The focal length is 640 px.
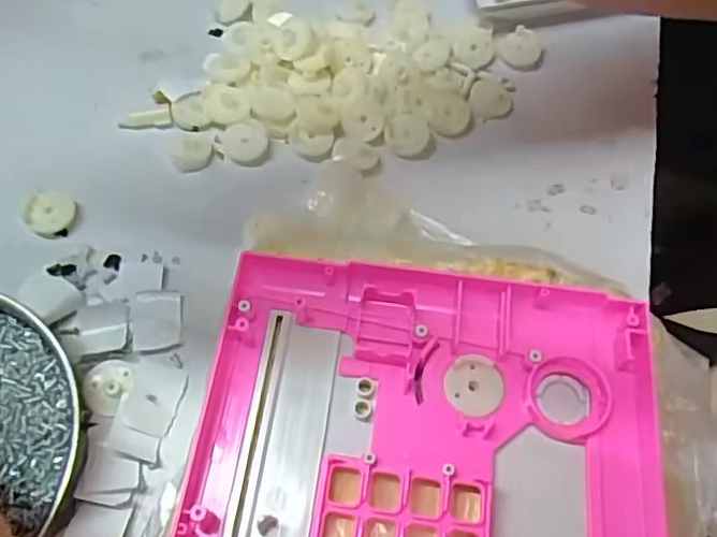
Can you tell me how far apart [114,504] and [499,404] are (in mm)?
154

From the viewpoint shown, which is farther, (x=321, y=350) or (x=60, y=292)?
(x=60, y=292)

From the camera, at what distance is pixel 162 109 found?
338 millimetres

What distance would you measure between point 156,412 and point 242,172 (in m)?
0.128

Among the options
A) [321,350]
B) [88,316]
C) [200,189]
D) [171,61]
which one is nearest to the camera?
[321,350]

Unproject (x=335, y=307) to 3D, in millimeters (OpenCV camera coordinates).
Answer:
(-9, 16, 259)

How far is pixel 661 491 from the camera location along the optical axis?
23.2cm

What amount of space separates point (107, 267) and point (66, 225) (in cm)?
3.2

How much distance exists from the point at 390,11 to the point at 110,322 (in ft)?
0.773

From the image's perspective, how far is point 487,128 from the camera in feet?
1.145

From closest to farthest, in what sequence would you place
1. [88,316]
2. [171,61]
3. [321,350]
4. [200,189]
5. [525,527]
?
[525,527], [321,350], [88,316], [200,189], [171,61]

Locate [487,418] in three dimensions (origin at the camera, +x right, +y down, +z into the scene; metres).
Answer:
(0.049, 0.057, 0.241)

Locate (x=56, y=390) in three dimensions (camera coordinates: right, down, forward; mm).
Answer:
(-120, 48, 253)

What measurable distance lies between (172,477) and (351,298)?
104mm

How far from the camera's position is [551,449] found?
241mm

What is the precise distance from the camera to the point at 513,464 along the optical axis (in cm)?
23.9

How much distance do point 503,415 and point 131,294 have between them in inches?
6.80

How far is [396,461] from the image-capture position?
0.768 feet

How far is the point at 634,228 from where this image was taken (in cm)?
31.8

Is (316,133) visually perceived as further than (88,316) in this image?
Yes

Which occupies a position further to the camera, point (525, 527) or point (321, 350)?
point (321, 350)

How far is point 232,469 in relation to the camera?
0.234 metres

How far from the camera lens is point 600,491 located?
0.233m
